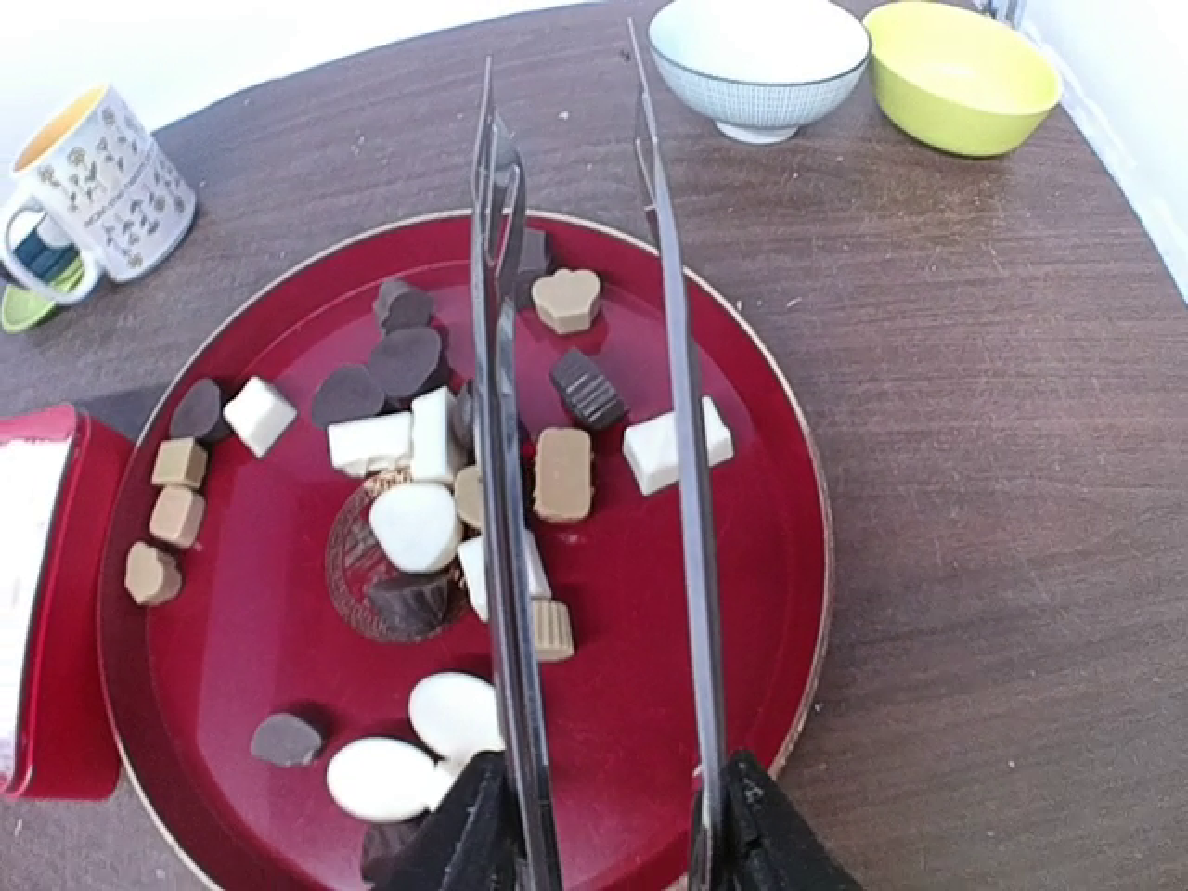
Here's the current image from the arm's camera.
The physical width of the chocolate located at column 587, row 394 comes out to 0.017 m.
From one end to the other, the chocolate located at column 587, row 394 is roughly 0.030 m.
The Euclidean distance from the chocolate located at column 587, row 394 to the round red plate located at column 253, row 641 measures 0.167 m.
